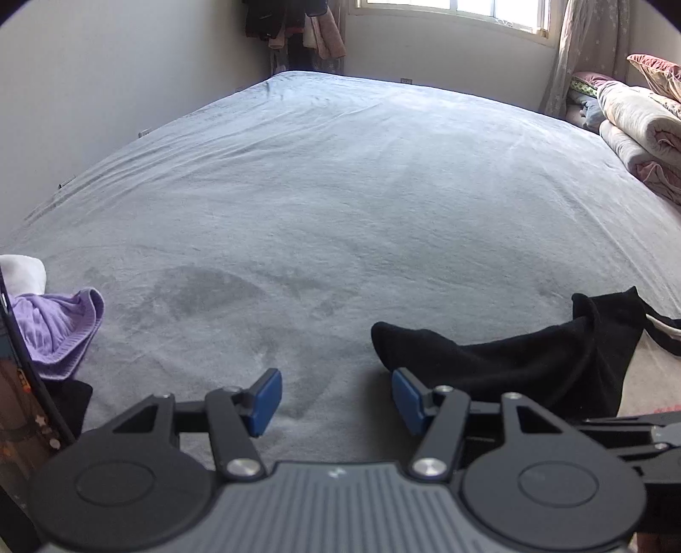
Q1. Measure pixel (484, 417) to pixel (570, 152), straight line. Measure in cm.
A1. My estimate is 91.1 centimeters.

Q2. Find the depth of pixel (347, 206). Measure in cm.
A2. I'd say 37.4 centimeters.

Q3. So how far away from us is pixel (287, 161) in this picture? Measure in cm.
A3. It's about 48.3 centimeters away.

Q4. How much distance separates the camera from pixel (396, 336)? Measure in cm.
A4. The depth is 20.4 centimeters.

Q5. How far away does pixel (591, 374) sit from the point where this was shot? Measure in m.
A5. 0.182 meters.

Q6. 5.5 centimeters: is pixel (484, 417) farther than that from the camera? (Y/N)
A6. Y

